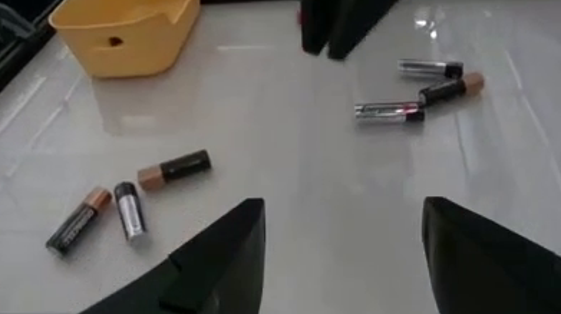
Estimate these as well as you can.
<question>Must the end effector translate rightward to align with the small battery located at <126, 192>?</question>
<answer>No.</answer>
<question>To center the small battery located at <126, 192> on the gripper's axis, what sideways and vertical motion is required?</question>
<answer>It's 12.3 cm left and 8.1 cm down.</answer>
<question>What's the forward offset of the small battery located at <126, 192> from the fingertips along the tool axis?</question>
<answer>Roughly 17.5 cm ahead of the tips.</answer>
